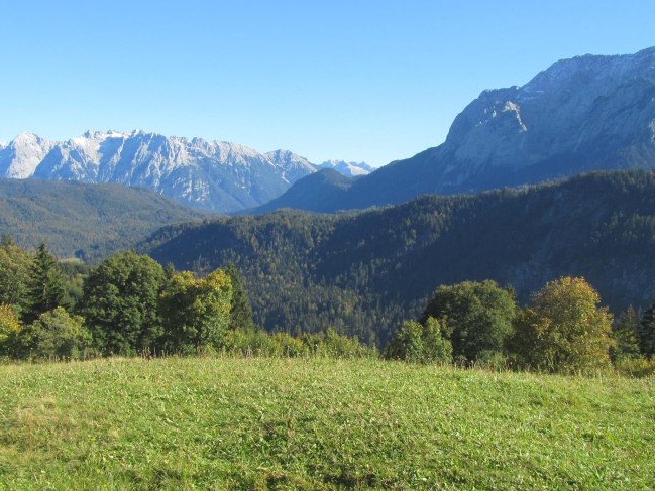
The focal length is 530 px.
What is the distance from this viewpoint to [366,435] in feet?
29.9

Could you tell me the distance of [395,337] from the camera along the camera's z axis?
57.4 m

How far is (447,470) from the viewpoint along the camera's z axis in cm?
802

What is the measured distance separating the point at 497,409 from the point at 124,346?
43945 millimetres

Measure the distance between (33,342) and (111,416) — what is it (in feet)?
129

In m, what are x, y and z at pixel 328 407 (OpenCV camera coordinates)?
(0.01, 3.24, 10.33)

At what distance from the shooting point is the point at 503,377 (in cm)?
1373

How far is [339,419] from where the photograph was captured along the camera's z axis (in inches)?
383

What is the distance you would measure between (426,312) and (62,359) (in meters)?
52.1

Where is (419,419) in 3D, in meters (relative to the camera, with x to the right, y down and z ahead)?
(1.69, 3.26, 9.78)

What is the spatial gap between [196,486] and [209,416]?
2407mm

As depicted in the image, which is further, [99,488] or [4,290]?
[4,290]

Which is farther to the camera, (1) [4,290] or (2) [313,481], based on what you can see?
(1) [4,290]

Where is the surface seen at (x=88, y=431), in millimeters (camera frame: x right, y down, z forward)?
(-4469, 3477, 9373)

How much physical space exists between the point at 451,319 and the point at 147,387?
49.0m

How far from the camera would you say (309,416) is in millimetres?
9916

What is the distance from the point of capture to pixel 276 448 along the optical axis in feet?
29.3

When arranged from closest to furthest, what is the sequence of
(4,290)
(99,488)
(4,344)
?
(99,488) → (4,344) → (4,290)

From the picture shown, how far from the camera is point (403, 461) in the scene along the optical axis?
327 inches

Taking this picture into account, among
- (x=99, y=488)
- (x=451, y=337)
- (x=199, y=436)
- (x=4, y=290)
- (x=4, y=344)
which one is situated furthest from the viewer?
(x=4, y=290)

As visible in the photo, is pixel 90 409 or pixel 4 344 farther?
pixel 4 344

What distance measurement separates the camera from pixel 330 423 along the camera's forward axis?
31.4ft

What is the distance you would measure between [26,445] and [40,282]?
55.0 m
